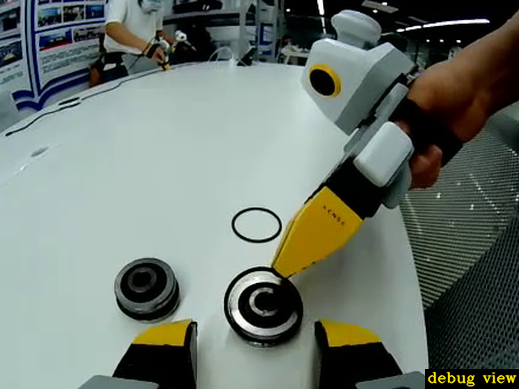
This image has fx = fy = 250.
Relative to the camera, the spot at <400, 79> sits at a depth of 13 centimetres.
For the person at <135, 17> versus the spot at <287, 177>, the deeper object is the person at <135, 17>.
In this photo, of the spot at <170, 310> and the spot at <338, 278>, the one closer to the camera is the spot at <170, 310>.
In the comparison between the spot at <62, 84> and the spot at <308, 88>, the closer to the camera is the spot at <308, 88>.
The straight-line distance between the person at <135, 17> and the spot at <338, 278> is 166 centimetres.
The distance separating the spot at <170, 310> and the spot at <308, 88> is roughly 19 centimetres.
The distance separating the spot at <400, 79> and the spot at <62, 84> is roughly 263 centimetres.
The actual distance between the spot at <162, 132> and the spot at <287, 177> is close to 24 centimetres.
